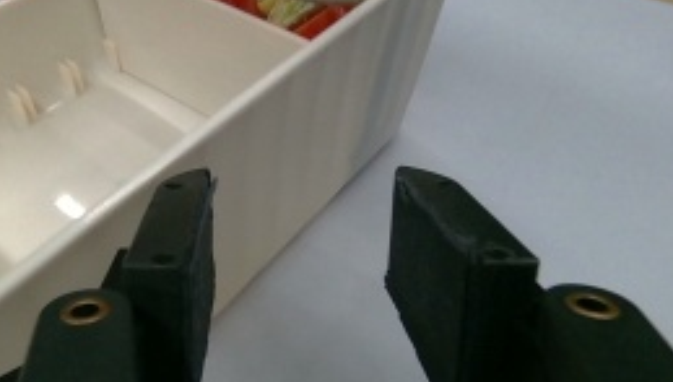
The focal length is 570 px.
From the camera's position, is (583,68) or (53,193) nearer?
(53,193)

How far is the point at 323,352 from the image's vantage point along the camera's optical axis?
0.178 metres

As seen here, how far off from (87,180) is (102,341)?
0.543 feet

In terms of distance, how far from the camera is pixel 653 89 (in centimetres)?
28.8

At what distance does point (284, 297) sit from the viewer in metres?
0.189

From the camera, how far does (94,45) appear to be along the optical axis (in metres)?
0.239

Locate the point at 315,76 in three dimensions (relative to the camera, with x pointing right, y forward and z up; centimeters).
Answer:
(-0.5, 13.6, 2.8)

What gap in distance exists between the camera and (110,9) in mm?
226

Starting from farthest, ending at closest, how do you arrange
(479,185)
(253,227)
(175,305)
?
1. (479,185)
2. (253,227)
3. (175,305)

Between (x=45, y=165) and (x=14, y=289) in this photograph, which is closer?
(x=14, y=289)

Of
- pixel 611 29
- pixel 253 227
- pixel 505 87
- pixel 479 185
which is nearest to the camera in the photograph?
pixel 253 227

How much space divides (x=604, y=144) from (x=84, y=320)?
0.245 metres

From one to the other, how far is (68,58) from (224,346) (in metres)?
0.145

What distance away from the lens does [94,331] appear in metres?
0.062

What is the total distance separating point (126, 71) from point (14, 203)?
0.274 feet

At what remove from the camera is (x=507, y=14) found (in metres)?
0.324

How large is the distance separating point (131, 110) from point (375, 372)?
0.148 metres

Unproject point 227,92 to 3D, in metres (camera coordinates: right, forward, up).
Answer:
(-0.043, 0.216, 0.039)

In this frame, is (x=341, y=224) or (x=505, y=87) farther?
(x=505, y=87)

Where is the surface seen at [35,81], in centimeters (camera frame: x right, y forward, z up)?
(-12.7, 22.1, 4.6)

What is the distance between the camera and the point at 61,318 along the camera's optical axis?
0.207ft

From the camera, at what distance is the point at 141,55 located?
23.5 centimetres

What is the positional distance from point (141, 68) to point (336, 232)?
0.115 m
